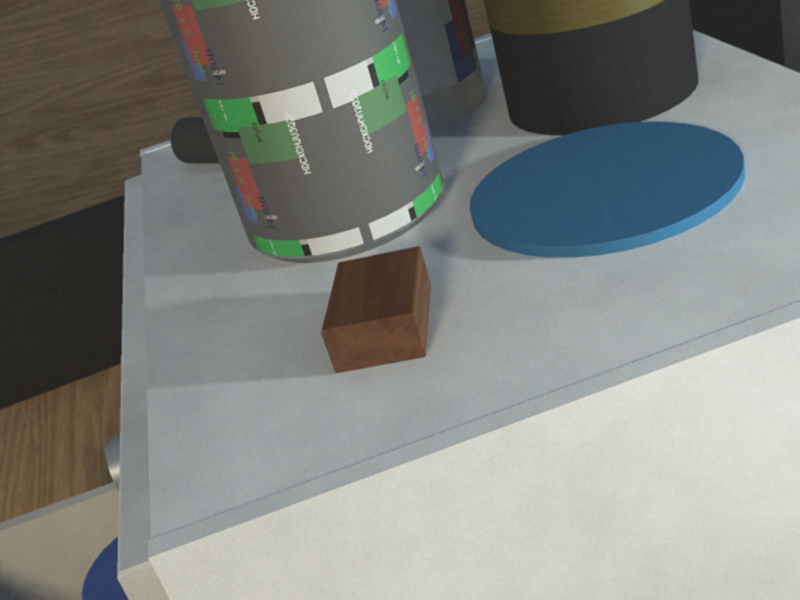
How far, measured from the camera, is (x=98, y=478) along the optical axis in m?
0.787

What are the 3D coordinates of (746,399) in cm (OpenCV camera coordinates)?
(8.7, 2.5, 25.6)

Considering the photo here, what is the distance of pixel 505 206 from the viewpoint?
1.103 feet

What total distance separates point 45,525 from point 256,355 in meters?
0.326

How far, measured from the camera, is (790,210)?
0.294m

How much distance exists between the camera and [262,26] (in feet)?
0.988

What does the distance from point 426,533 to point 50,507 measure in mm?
382

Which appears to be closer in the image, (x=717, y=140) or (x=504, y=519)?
(x=504, y=519)

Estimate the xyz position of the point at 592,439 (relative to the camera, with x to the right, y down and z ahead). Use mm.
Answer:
(47, 34, 250)

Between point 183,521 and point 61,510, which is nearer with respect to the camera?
point 183,521

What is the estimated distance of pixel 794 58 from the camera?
0.992 m

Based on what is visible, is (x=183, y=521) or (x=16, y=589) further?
(x=16, y=589)

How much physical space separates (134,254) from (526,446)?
22.8 cm

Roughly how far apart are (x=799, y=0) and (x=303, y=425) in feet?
2.801

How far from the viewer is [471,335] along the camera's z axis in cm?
28.1

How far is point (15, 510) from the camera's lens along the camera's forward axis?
0.779m

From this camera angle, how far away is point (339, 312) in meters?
0.281

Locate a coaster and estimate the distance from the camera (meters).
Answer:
(607,189), 0.327 meters
